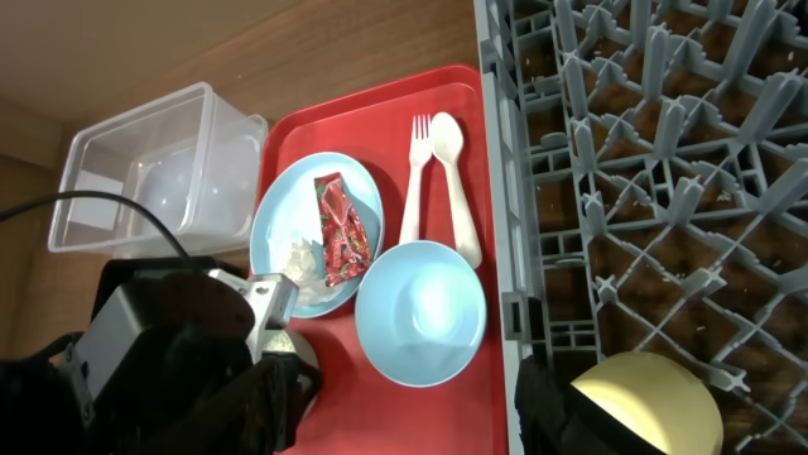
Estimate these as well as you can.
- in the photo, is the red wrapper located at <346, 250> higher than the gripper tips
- Yes.
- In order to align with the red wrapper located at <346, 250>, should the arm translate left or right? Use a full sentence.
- Compared with the jaws, the red wrapper located at <346, 250> is off to the left.
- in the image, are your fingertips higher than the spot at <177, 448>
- Yes.
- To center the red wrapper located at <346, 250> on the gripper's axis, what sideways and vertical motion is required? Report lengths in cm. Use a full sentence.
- To line the gripper up with the red wrapper located at <346, 250> in its own frame, it should move 5.7 cm to the left and 12.7 cm down.
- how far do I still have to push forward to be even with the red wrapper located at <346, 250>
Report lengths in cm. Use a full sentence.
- Counting only the direction the gripper points, the red wrapper located at <346, 250> is ahead of the jaw tips by 30.2 cm.
